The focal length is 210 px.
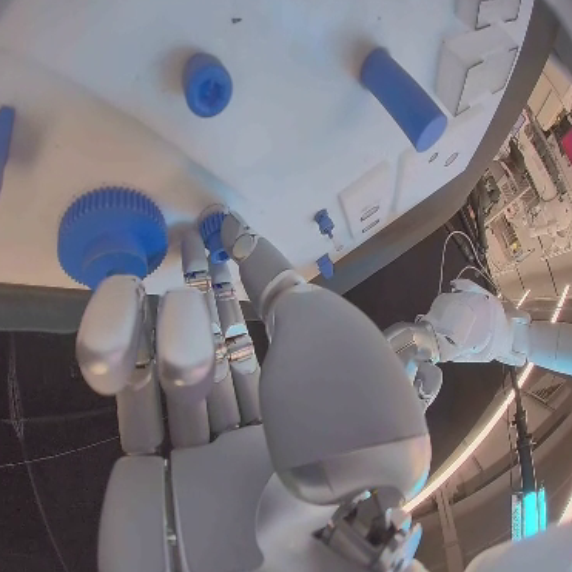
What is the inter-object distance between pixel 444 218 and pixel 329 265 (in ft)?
1.664

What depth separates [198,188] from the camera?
0.101 m

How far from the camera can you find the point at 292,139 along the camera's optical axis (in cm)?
9.1

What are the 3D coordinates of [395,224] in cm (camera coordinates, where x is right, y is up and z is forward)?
(18.5, 8.5, 32.0)

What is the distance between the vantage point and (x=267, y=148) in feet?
0.294

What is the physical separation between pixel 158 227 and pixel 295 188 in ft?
0.295

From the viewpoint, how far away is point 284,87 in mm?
65

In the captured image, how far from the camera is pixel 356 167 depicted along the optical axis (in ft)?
0.487

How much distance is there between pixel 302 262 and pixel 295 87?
0.206 metres

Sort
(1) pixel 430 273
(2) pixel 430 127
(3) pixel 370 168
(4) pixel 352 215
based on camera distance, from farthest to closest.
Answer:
(1) pixel 430 273
(4) pixel 352 215
(3) pixel 370 168
(2) pixel 430 127

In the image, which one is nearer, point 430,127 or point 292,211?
point 430,127

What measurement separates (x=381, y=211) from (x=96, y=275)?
261 millimetres

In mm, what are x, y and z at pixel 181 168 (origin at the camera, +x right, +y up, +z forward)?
(-49, 45, 85)

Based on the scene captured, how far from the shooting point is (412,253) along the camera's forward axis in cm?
66.9

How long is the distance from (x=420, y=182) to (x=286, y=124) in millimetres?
212

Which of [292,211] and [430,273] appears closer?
[292,211]

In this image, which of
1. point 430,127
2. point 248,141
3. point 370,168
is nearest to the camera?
point 430,127

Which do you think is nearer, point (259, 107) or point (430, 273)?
point (259, 107)

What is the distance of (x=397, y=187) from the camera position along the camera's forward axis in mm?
194

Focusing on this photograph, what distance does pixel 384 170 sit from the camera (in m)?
0.160

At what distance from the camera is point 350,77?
70 mm

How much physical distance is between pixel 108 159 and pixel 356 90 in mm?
109

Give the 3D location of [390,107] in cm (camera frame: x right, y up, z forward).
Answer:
(4.2, 5.7, 6.6)
